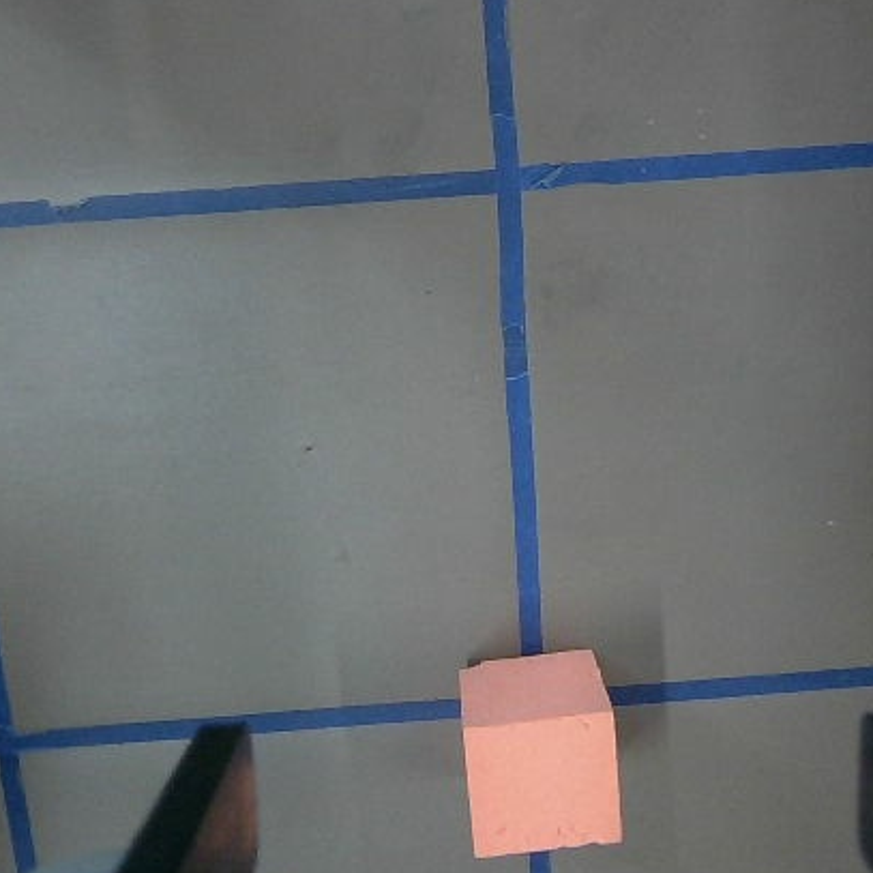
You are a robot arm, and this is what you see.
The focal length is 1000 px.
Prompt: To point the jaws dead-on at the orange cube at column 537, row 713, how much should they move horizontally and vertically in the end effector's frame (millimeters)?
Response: right: 12 millimeters, down: 104 millimeters

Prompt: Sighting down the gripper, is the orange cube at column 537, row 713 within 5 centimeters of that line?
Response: no

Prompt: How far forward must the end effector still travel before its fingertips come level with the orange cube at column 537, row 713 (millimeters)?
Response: 237 millimeters

